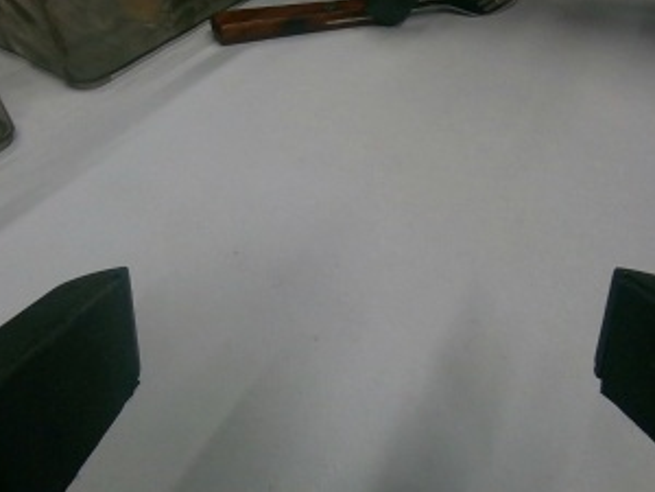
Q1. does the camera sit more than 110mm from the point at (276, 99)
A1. yes

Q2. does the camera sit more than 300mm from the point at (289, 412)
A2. no

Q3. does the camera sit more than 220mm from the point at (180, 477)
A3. no

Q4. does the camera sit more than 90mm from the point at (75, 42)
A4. yes

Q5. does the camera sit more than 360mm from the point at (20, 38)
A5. no

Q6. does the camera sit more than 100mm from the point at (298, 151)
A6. yes

